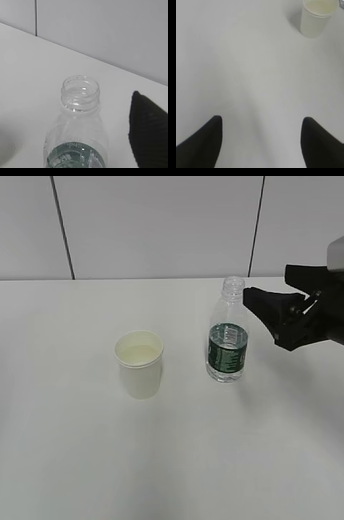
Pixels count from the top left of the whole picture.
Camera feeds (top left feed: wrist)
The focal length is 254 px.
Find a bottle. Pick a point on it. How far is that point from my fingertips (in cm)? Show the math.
Where the fingertips would meet: pixel (62, 112), depth ≈ 12.1 cm
Bottle: pixel (76, 150), depth ≈ 21.1 cm
Forward = object depth − fingertip depth = 21.1 − 12.1 = 9.0 cm
Right of the fingertips ≈ 1.1 cm
Down from the fingertips ≈ 5.1 cm
Distance = √(forward² + right² + down²) = √(9.0² + 1.1² + 5.1²) = 10.4 cm
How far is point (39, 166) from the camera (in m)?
0.333
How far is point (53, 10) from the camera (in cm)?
58.4
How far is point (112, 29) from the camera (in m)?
0.509
